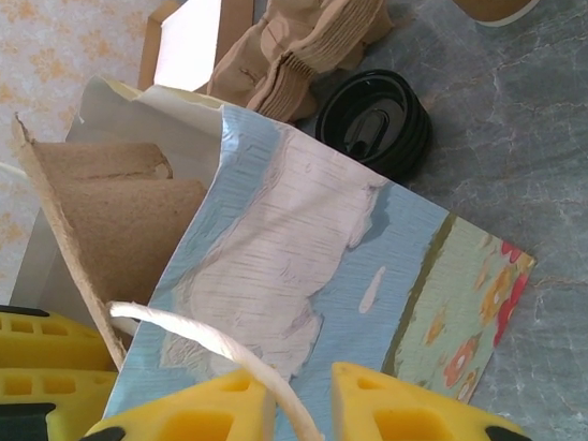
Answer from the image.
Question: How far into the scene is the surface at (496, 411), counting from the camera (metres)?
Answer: 0.284

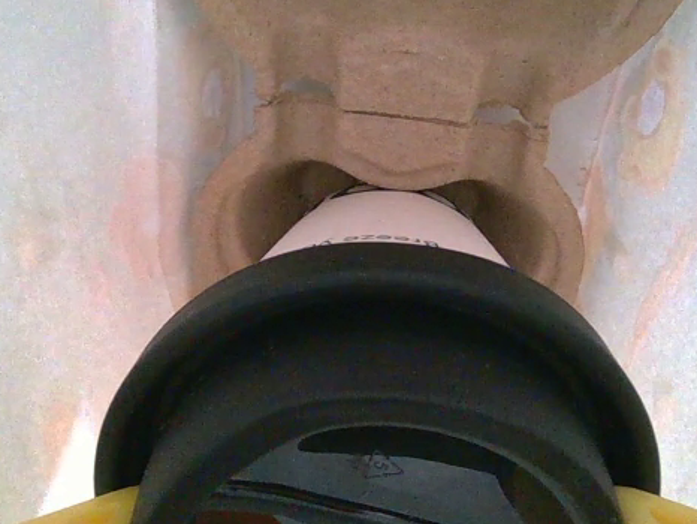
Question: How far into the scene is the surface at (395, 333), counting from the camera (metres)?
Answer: 0.072

